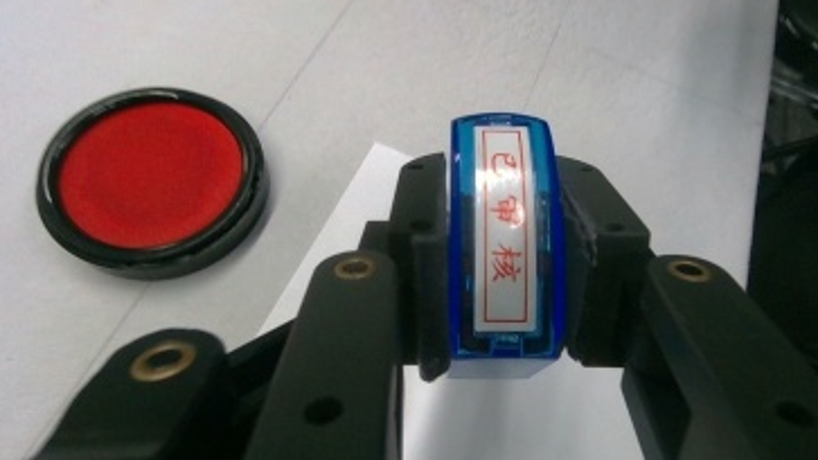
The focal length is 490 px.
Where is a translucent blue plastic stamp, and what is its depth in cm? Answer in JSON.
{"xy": [505, 237], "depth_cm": 9.4}
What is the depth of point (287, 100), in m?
0.19
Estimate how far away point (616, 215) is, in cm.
8.9
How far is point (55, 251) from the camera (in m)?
0.16
